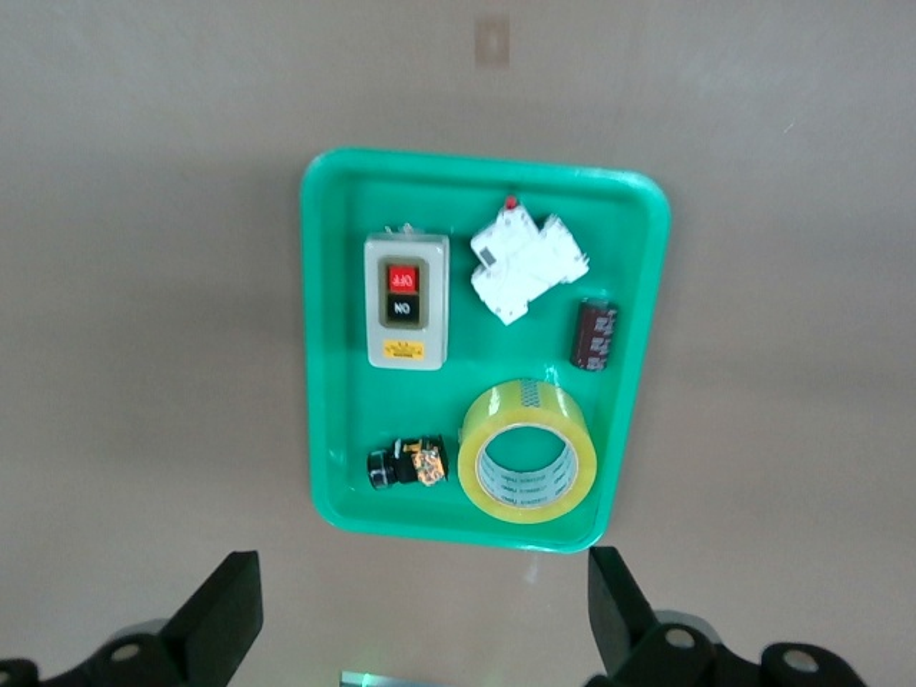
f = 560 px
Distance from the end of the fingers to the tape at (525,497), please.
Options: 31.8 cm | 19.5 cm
31.8 cm
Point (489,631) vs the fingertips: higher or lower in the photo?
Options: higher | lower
lower
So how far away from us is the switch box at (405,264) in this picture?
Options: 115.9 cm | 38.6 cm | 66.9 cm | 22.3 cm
38.6 cm
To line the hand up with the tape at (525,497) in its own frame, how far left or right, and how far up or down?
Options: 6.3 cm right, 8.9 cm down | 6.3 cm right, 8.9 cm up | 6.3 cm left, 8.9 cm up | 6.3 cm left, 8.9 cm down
6.3 cm right, 8.9 cm down
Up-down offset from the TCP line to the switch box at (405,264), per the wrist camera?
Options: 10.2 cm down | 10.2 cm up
10.2 cm up
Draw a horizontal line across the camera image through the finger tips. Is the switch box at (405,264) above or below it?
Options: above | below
above
